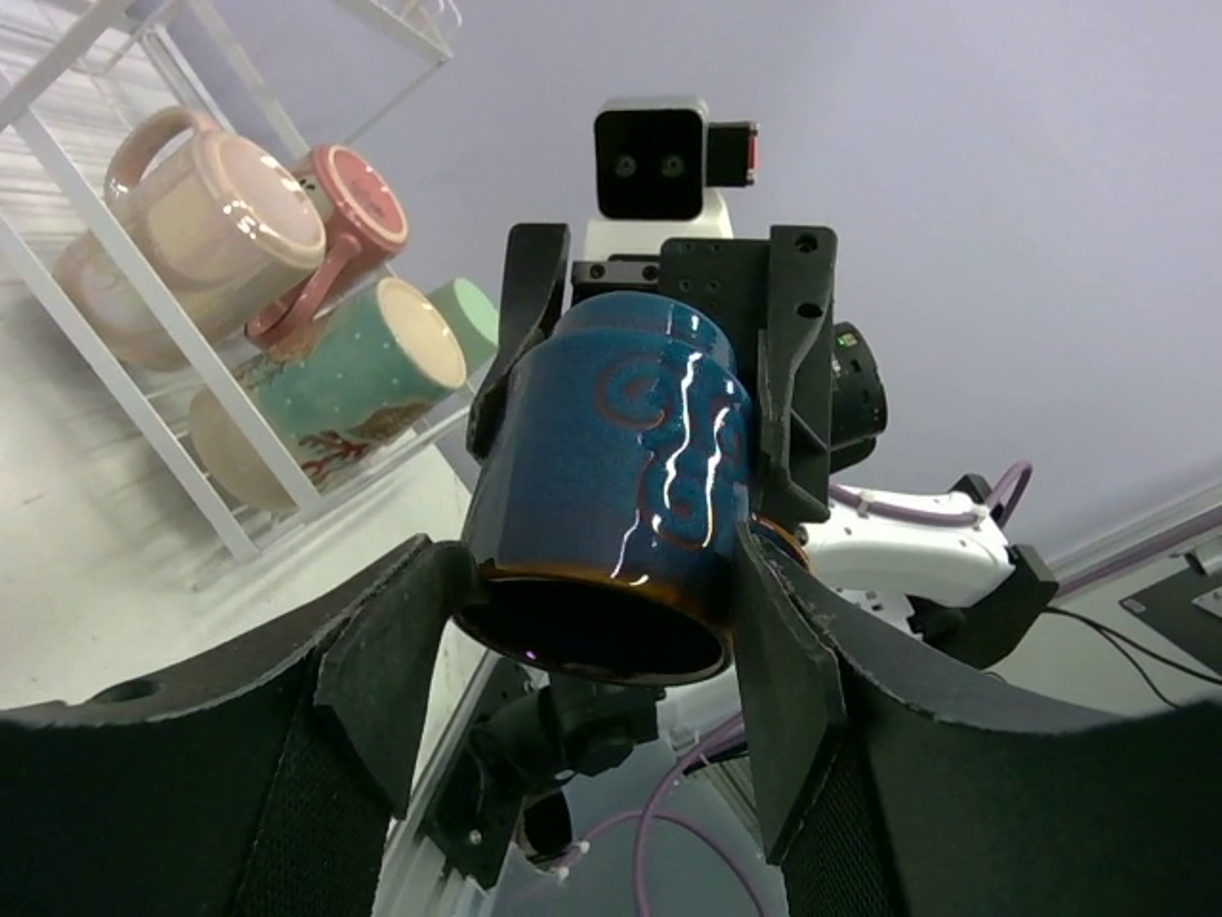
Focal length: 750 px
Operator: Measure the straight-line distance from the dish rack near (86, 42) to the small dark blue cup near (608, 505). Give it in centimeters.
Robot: about 36.5 centimeters
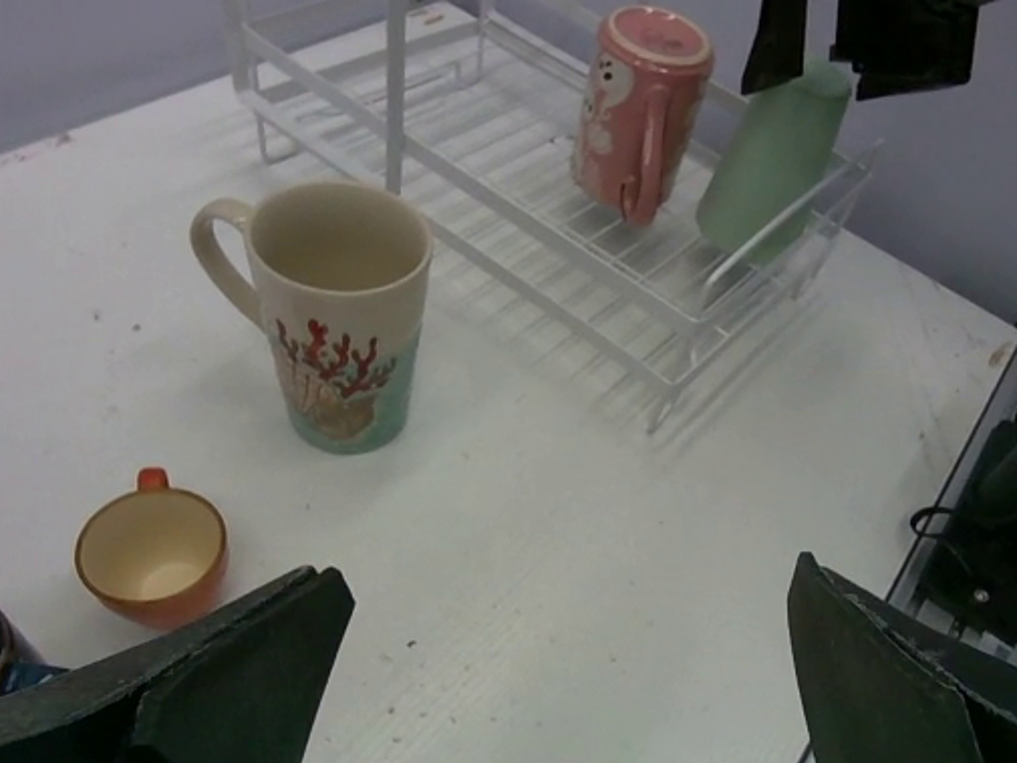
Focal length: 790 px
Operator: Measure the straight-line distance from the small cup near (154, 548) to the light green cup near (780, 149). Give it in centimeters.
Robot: about 46.6 centimeters
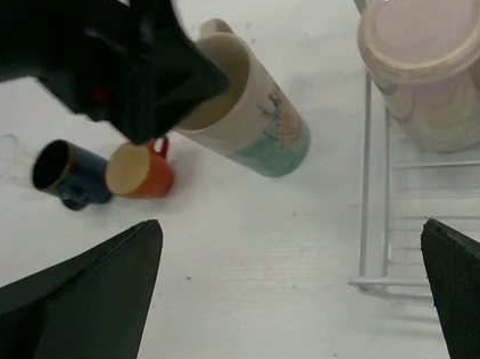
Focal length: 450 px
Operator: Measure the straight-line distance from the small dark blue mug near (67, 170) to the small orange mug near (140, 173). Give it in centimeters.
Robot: about 8.7 centimeters
